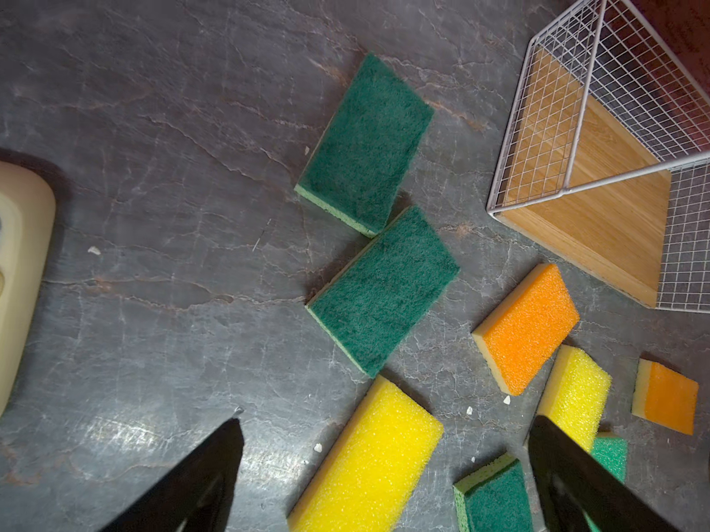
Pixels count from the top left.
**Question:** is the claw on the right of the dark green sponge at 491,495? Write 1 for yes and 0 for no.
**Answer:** 0

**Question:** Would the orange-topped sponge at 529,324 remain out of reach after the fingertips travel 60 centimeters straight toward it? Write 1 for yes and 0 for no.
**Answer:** 0

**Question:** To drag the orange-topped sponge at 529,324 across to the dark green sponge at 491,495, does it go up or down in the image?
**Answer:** Down.

